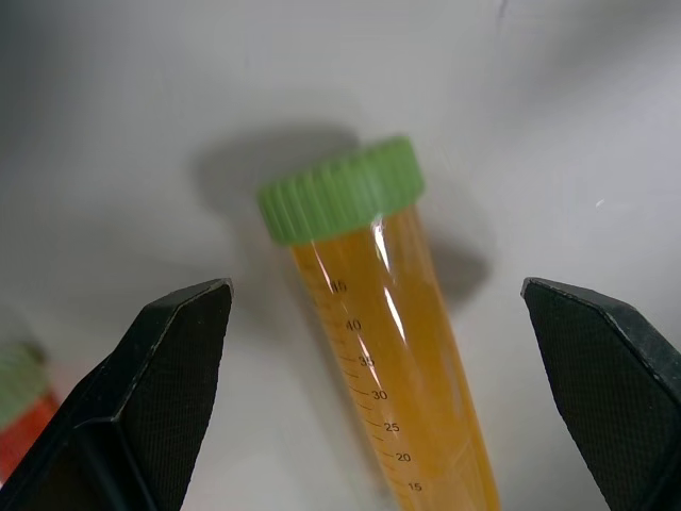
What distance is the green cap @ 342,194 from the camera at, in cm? 8.3 cm
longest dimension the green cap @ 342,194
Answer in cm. 3.5 cm
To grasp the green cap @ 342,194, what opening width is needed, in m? 0.015 m
